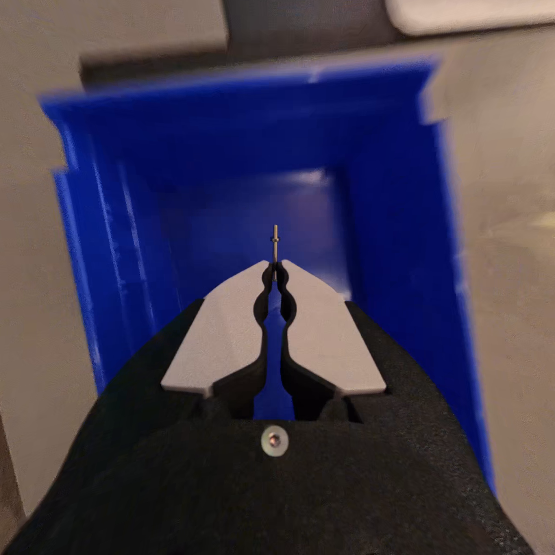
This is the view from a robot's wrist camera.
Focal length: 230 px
Q: Estimate the distance between the camera and point (x=104, y=328). No need to be exact.
A: 5 in
Q: I want to know how far point (x=293, y=106) is from point (x=104, y=328). No need to be exact.
A: 7 in
Q: What is the depth value of point (x=293, y=106)? No need to be exact.
A: 6 in
Q: What's the range from the camera to point (x=17, y=10)? No need to be exact.
A: 8 in
